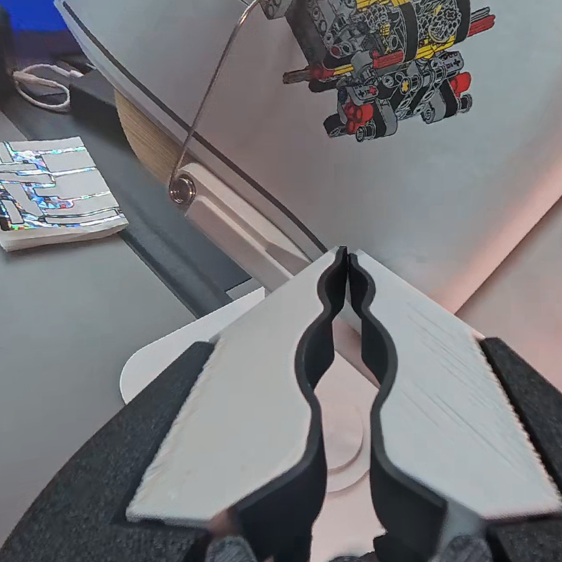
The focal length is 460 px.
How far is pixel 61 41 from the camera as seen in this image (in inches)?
20.41

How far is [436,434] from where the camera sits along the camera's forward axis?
0.234 ft

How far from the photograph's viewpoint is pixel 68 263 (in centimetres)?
34.7

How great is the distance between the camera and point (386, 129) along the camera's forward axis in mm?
141

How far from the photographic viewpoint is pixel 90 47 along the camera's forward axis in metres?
0.217

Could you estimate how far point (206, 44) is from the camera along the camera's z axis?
180mm

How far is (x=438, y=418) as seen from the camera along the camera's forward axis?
74 millimetres

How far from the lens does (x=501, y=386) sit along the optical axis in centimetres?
7.8

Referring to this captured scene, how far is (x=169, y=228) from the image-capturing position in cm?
39.5
